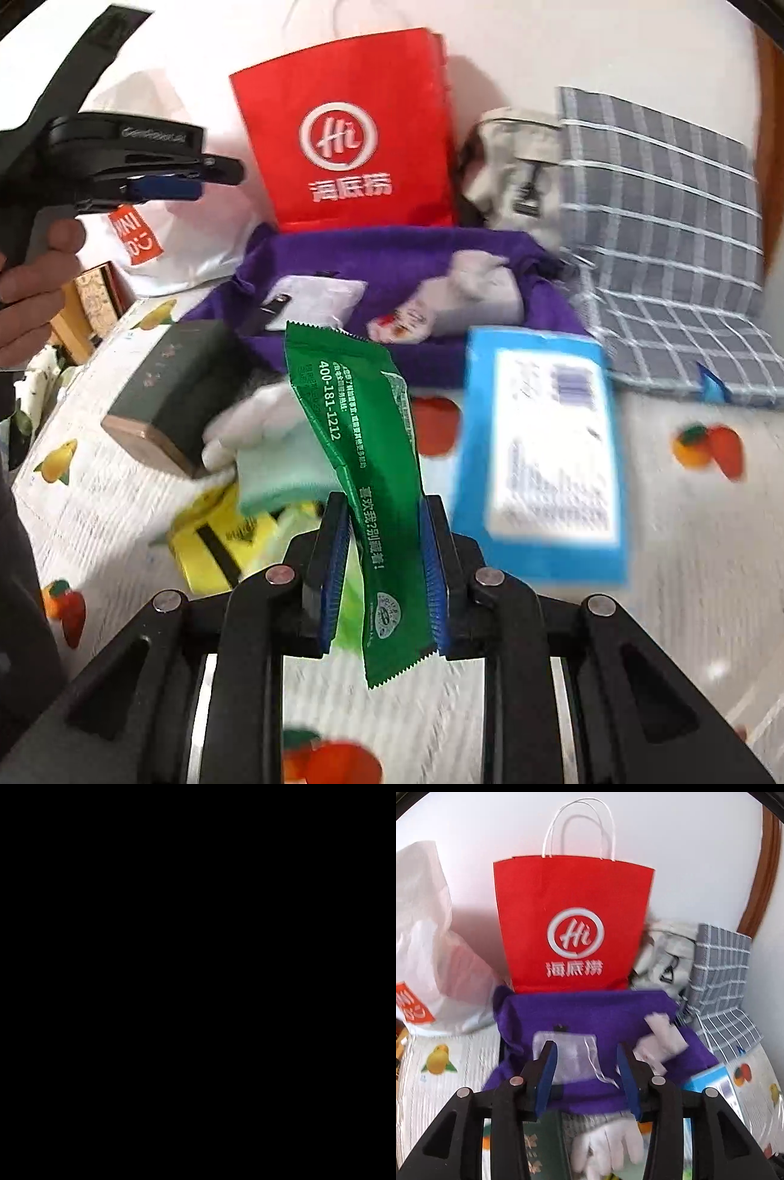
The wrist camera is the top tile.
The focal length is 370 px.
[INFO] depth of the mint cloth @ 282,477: 21.0 centimeters
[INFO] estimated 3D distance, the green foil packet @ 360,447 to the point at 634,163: 36.3 centimeters
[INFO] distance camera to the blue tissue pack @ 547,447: 17.4 centimeters
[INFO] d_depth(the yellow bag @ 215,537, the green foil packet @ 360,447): 9.9 centimeters
